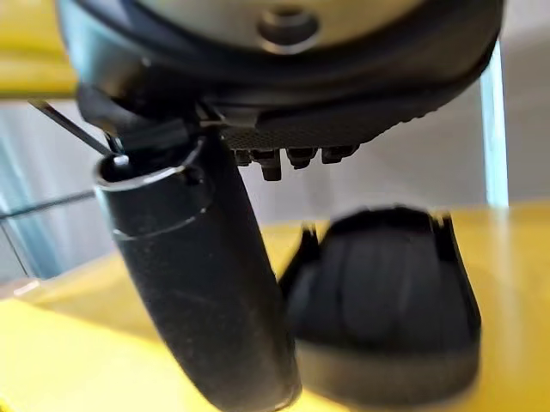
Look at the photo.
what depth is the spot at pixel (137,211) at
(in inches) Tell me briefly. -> Roughly 2.4 in.
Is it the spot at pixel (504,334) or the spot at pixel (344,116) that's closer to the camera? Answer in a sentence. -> The spot at pixel (344,116) is closest.
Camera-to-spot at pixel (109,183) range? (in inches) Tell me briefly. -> Depth: 2.4 in.
